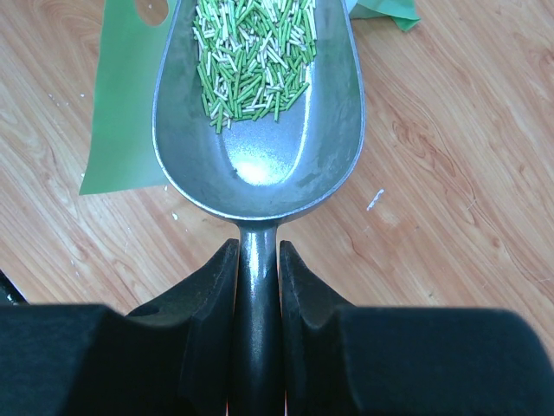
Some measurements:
Please tell me whether the spot at pixel <244, 110> or the spot at pixel <470, 145> is farther from the camera. the spot at pixel <470, 145>
How far do you reckon the spot at pixel <16, 92> is from the spot at pixel <385, 263>? 36.4 centimeters
From the camera, how far is the spot at pixel <467, 159>? 34.1 centimeters
whats closer to the camera the spot at pixel <385, 263> or the spot at pixel <216, 143> the spot at pixel <216, 143>
Am I right that the spot at pixel <535, 237> is closer to the camera than the spot at pixel <16, 92>, or not? no
what is distance between the spot at pixel <535, 237> and the spot at pixel <470, 145> 11.7 centimeters
How far does the spot at pixel <467, 159> sit from the spot at pixel <216, 143>? 29.5 centimeters
